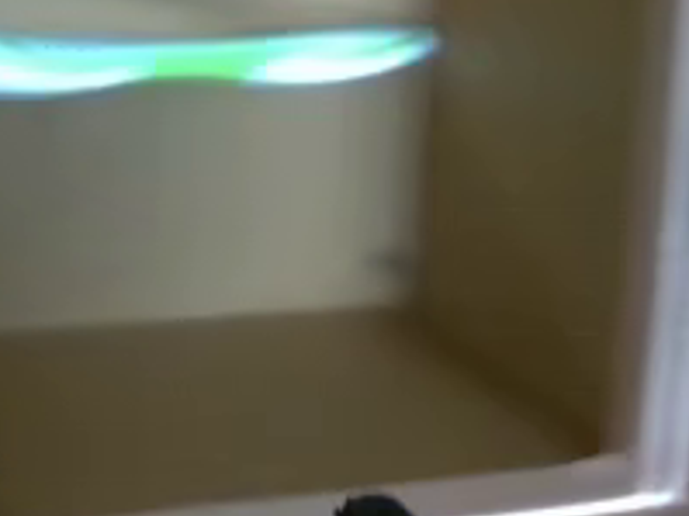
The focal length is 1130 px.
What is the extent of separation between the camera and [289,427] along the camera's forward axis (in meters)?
0.227

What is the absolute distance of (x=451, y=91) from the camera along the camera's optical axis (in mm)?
266

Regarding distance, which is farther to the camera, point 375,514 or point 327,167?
point 327,167

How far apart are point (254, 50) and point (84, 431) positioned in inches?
3.91

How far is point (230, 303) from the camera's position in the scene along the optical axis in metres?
0.281

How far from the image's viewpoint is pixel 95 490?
0.643 feet

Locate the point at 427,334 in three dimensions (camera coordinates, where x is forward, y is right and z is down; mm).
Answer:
(281, 19, 18)

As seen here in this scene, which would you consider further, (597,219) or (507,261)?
(507,261)

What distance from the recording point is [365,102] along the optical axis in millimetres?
279

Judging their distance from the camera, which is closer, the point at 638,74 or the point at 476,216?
the point at 638,74

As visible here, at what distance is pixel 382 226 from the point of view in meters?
0.290

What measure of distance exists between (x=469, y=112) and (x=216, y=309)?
0.078 meters

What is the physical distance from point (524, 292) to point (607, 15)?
0.063 metres

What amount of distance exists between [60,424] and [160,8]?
0.320 feet

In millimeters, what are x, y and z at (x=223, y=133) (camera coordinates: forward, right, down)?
(268, -29, -30)

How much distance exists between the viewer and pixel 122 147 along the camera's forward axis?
0.851 feet

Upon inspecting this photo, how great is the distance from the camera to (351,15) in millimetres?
272

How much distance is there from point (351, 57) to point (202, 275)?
6.4 centimetres

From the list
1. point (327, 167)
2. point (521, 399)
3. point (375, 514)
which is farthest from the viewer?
point (327, 167)

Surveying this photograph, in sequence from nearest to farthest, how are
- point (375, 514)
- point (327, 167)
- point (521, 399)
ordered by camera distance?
1. point (375, 514)
2. point (521, 399)
3. point (327, 167)

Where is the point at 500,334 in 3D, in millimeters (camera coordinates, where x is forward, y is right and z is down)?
(254, 32, 16)

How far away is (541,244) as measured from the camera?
234 millimetres

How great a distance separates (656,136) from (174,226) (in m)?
0.119
